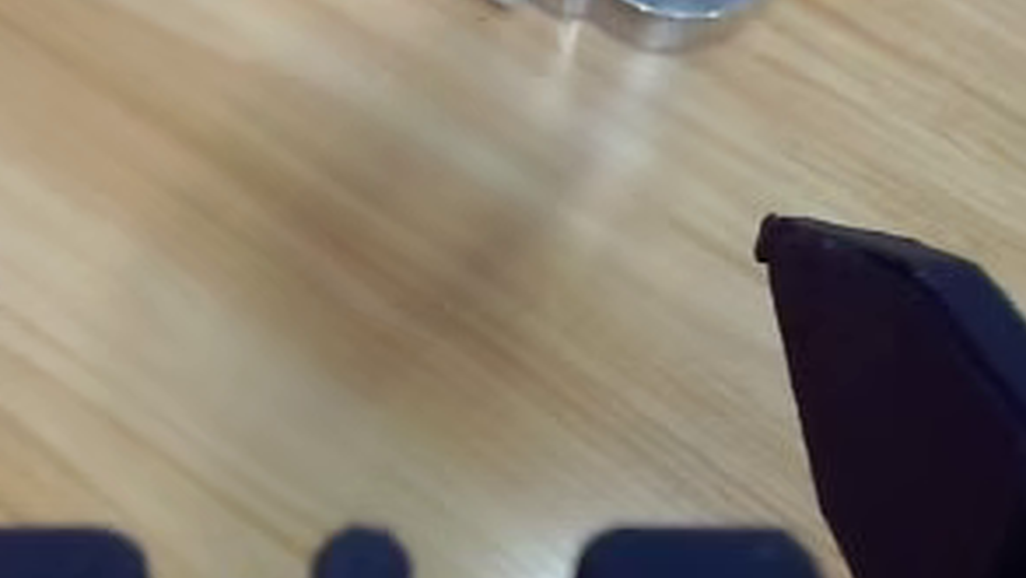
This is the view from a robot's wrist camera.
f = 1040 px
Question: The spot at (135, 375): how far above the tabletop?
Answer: 0.0 centimetres.

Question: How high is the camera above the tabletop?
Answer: 32.1 centimetres.

